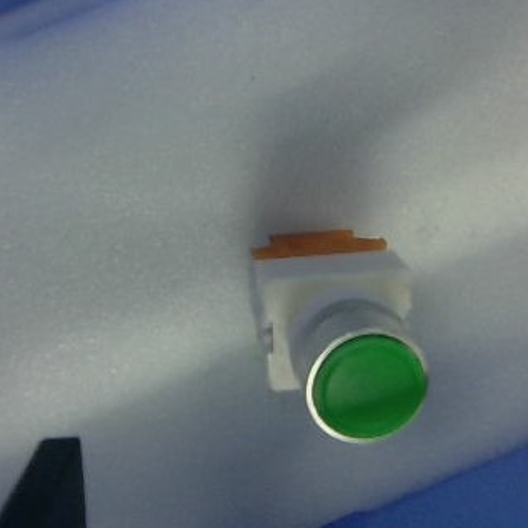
- Can the camera see the button right now?
- Yes.
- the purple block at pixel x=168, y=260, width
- Not in view.
